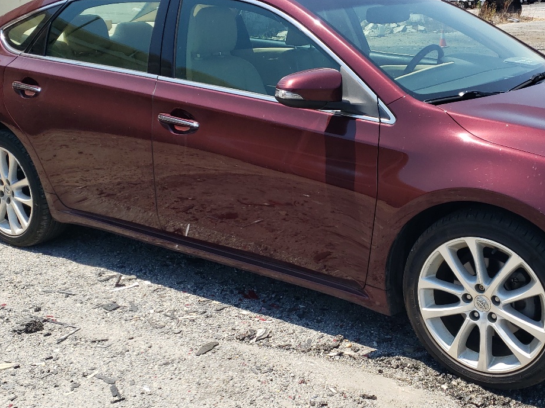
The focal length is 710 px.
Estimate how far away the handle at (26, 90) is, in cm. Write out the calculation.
Edge pixels: (11, 85), (41, 91)
Physical size ≈ 14.9 cm
Size in the image = sqrt((41 - 11)^2 + (91 - 85)^2) = 31 px
Depth = focal length * physical size / size in the image = 710 * 14.9 / 31 = 341.3 cm
